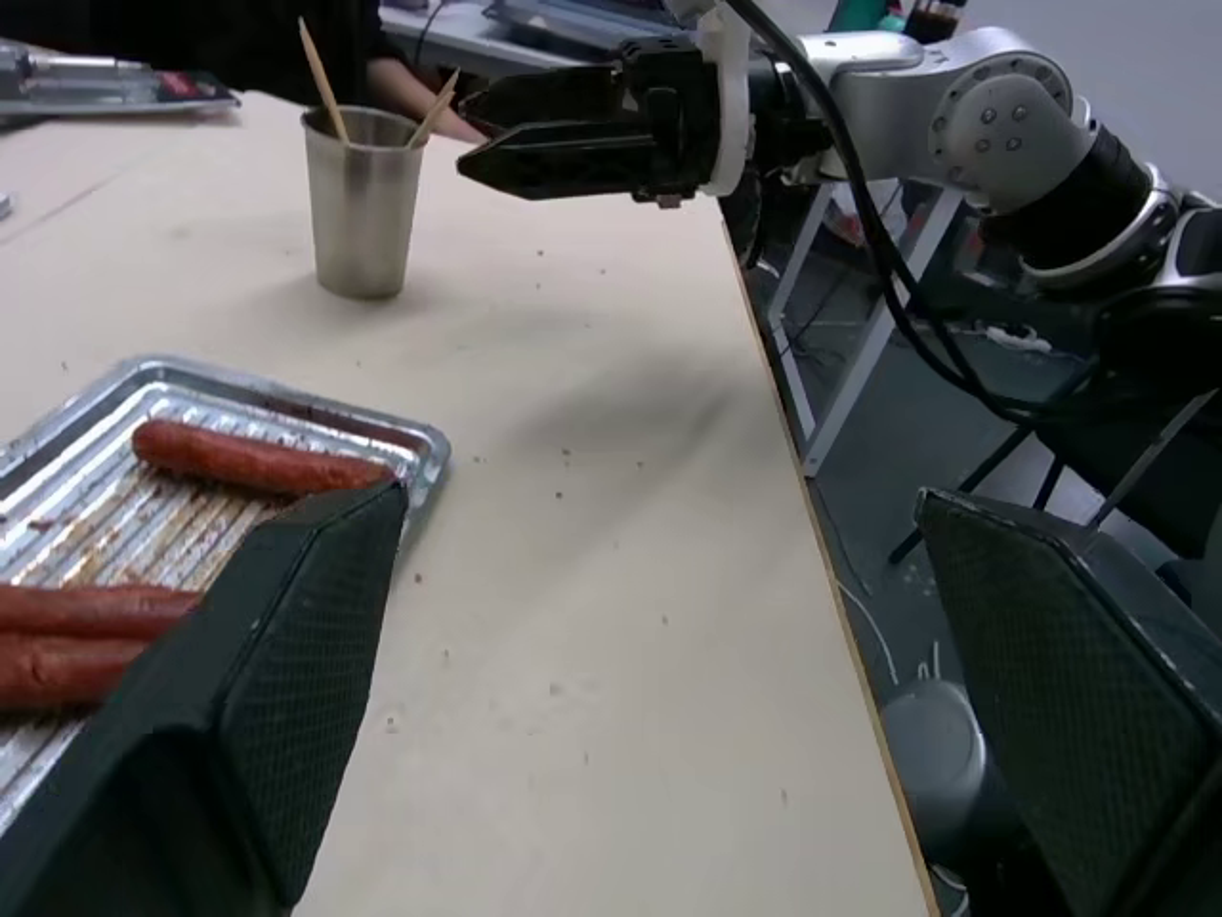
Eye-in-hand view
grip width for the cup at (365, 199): 5 centimetres
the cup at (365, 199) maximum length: 11 centimetres
